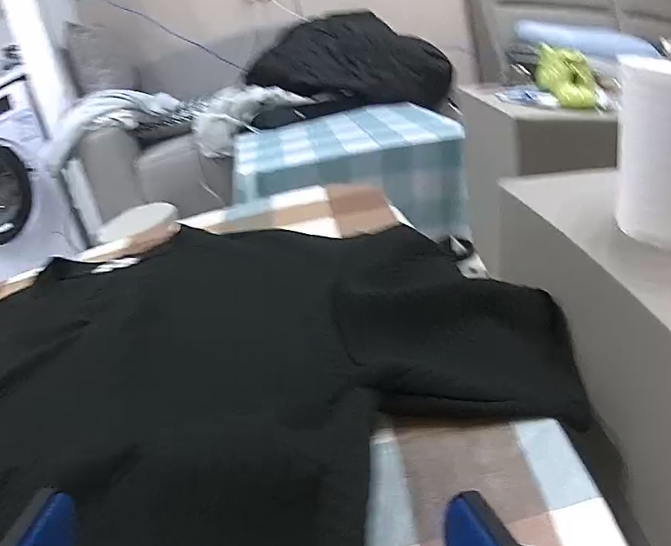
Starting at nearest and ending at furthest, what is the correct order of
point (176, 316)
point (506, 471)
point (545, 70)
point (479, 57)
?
1. point (506, 471)
2. point (176, 316)
3. point (545, 70)
4. point (479, 57)

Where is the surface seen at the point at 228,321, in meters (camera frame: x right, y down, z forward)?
(-0.085, 0.038, 0.380)

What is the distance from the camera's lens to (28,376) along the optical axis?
0.361 meters

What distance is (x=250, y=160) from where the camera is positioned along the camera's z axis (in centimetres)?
136.7

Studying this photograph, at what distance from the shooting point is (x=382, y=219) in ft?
1.810

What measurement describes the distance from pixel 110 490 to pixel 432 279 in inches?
11.50

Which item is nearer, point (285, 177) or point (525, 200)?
point (525, 200)

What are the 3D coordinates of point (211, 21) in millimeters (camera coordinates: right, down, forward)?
(-670, -1568, 2638)

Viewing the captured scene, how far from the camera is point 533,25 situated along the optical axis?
109.22 inches

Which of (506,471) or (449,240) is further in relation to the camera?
(449,240)

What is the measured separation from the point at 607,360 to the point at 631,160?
0.151 m

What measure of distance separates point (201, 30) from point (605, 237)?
290.3 centimetres

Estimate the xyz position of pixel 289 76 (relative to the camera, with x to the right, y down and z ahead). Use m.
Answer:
(-0.162, -0.837, 1.939)

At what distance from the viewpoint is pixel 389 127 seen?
56.82 inches

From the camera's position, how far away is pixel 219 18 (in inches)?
104.15

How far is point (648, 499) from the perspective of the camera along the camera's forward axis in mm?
253

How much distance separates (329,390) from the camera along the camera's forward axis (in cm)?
28.6

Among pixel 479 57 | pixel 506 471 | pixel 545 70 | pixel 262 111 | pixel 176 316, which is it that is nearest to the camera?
pixel 506 471

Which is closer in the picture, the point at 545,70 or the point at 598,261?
the point at 598,261

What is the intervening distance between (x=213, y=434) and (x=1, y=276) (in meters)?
2.663

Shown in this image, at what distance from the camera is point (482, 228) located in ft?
3.734

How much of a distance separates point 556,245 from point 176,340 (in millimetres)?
315

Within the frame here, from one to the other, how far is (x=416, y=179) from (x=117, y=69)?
1.745 meters
